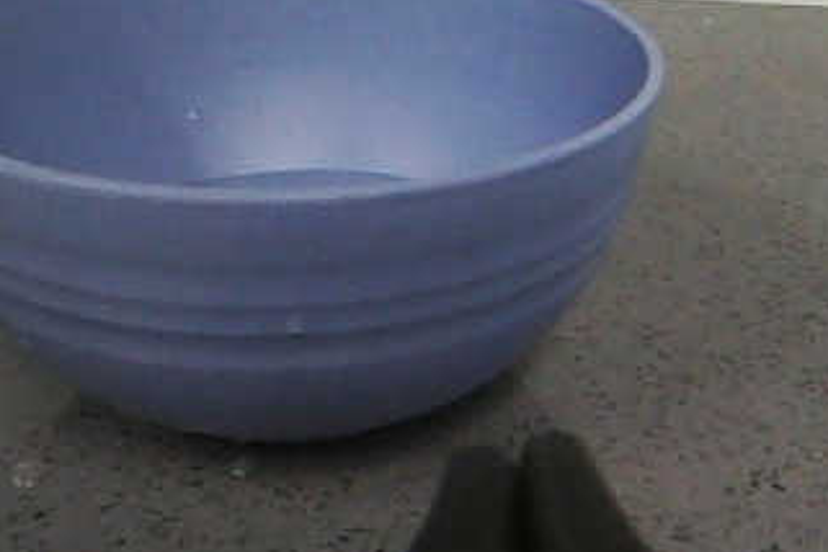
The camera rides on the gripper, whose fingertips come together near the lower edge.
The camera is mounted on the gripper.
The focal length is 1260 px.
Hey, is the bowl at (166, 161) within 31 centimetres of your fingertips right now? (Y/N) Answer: Y
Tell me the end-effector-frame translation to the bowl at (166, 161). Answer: 8.7 centimetres left, then 3.3 centimetres down, then 20.3 centimetres forward
